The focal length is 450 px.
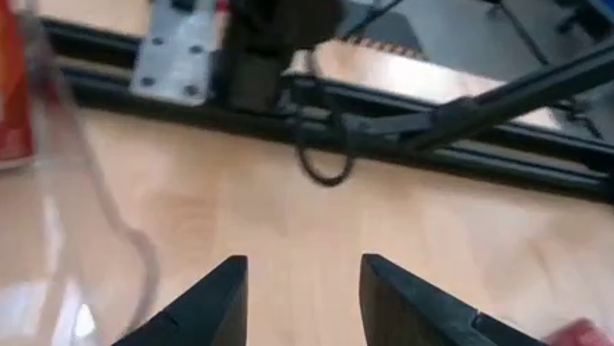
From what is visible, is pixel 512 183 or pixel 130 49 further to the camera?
pixel 512 183

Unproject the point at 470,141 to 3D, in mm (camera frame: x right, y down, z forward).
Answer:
(136, -26, 396)

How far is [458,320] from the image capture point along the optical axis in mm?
73

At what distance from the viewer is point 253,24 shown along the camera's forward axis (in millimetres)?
285

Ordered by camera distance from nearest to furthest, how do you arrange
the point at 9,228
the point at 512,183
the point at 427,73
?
the point at 9,228 < the point at 512,183 < the point at 427,73

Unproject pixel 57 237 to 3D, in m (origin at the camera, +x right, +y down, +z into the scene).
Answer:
(-0.135, 0.035, 0.231)

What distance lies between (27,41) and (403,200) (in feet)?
0.959

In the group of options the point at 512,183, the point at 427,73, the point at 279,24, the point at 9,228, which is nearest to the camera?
the point at 9,228

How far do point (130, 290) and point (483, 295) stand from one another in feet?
0.739

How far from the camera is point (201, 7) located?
39.6 centimetres

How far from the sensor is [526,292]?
1.059 ft

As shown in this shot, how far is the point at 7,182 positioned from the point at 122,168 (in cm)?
6.5

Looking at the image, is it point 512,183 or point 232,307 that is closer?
point 232,307

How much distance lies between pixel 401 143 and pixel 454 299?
0.917 feet

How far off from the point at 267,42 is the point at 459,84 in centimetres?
27.7

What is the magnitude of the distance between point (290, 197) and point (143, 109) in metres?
0.119

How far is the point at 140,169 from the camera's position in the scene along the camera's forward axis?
0.282 metres

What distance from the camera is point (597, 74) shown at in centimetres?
33.1

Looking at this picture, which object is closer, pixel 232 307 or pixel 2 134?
pixel 232 307

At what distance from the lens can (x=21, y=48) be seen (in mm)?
216

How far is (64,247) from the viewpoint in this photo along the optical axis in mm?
228

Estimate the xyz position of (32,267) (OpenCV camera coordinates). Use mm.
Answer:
(-140, 48, 215)

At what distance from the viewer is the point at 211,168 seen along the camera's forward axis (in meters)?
0.304
